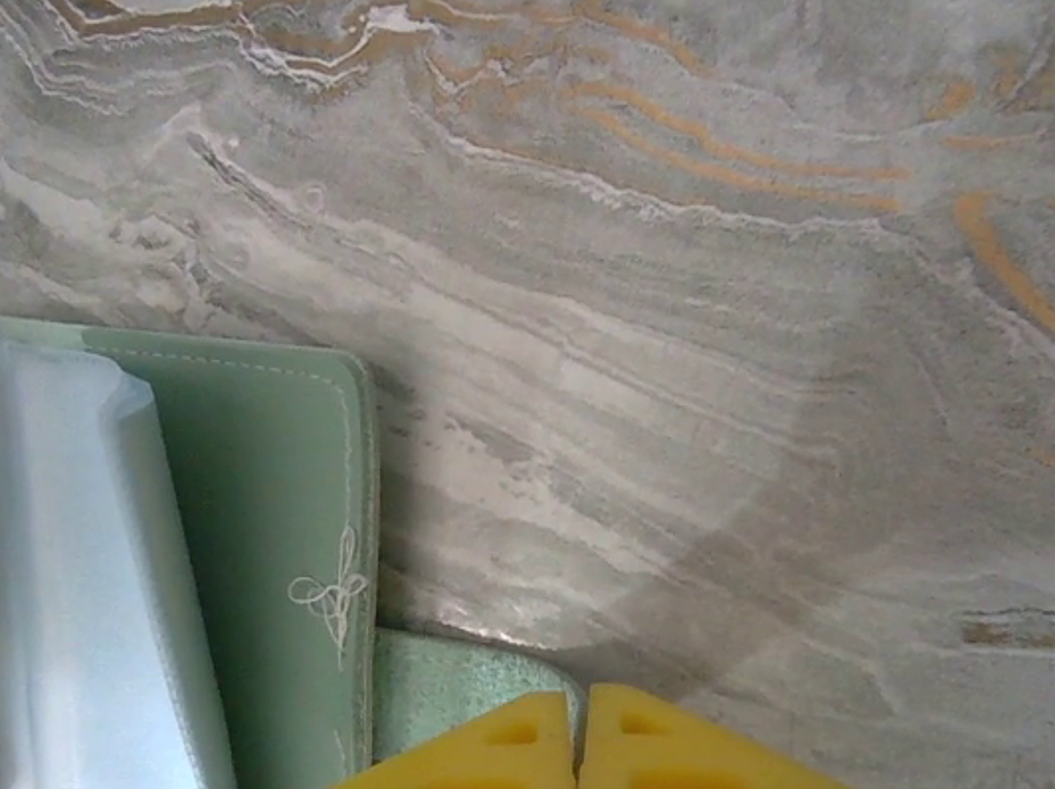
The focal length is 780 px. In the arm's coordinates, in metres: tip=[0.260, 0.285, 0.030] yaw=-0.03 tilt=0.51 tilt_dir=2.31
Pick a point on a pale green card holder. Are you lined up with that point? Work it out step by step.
Pale green card holder: at (268, 426)
Spot straight below the gripper: (613, 684)
Gap right in the image ≈ -0.050 m
Gap up in the image ≈ 0.037 m
Image right, in the arm's axes = (cos(yaw), sin(yaw)) = (cos(-0.03), sin(-0.03)) = (1.000, -0.030)
Image up, in the arm's axes = (-sin(yaw), cos(yaw)) = (0.030, 1.000)
Move = gap right × image right + gap up × image up = -0.050 × (1.000, -0.030) + 0.037 × (0.030, 1.000) = (-0.049, 0.038) m
Target = tip + move = (0.260, 0.285) + (-0.049, 0.038) = (0.211, 0.323) m
Distance to move = √((-0.049)² + 0.038²) = 0.062 m
Lined up (within 0.02 m)? 0.062 ≥ 0.02, so no
